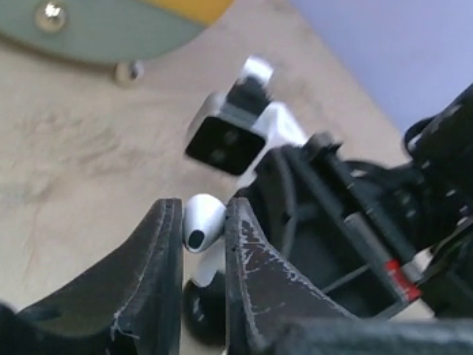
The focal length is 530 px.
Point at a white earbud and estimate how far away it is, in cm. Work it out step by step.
Location: (205, 211)
Endpoints: (204, 195), (204, 249)
Apparent span = 249 − 195 = 54 px
Physical span ≈ 1.4 cm
Distance from the camera = focal length × physical span ÷ apparent span = 530 × 1.4 ÷ 54 = 13.7 cm
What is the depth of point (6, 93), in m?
0.378
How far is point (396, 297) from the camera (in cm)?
24.1
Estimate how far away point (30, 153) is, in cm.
35.6
